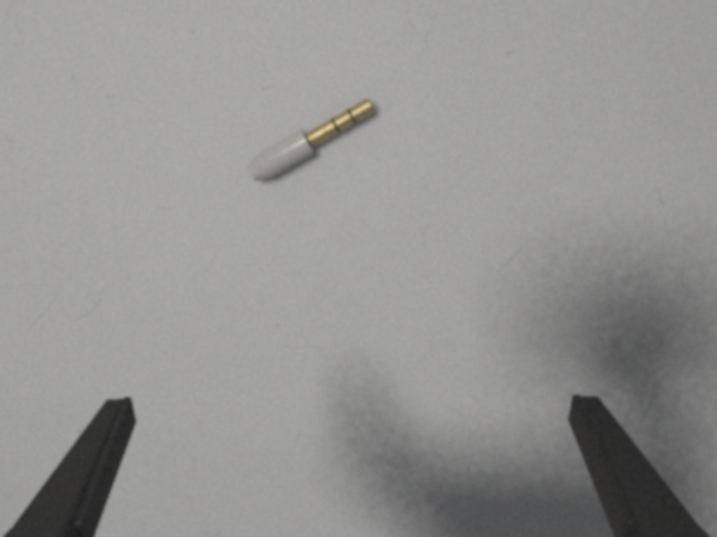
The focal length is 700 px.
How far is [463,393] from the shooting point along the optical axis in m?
0.320

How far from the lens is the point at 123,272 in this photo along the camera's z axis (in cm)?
30.9

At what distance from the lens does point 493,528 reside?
0.338 m

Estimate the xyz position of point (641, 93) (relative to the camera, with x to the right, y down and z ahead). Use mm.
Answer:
(113, -70, 286)

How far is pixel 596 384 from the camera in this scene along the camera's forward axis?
12.52 inches

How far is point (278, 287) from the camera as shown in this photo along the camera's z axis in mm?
309

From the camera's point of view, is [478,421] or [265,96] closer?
[265,96]

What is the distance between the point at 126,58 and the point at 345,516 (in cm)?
23.0

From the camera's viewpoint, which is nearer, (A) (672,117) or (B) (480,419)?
(A) (672,117)

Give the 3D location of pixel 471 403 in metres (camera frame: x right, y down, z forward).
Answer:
(0.051, 0.061, 0.322)

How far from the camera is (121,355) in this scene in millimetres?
319

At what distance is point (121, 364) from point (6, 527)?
0.360 feet

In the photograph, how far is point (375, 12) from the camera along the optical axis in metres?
0.280

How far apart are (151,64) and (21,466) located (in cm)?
20.2

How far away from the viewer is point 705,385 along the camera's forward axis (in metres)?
0.317

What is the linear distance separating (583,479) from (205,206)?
213mm

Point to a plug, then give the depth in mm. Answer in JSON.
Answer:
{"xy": [303, 142], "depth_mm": 282}

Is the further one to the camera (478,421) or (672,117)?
(478,421)
